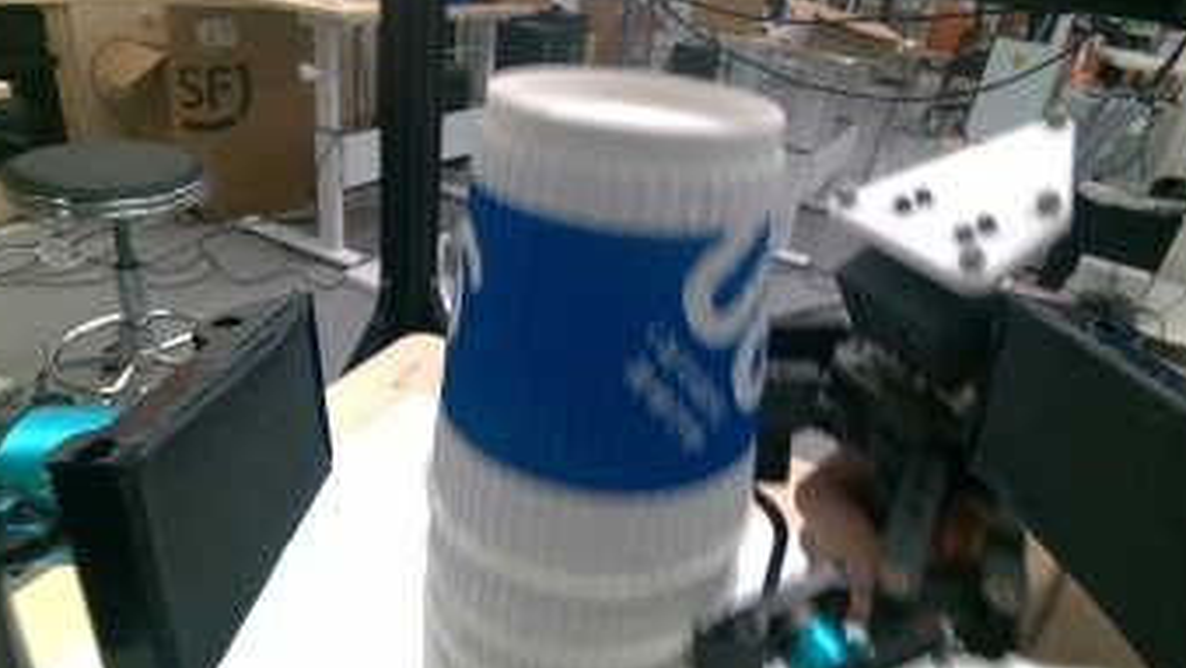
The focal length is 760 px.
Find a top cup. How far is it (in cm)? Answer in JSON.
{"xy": [610, 323], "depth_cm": 13.6}
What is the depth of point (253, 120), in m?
2.375
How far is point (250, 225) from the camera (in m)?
2.375
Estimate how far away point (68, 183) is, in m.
1.226
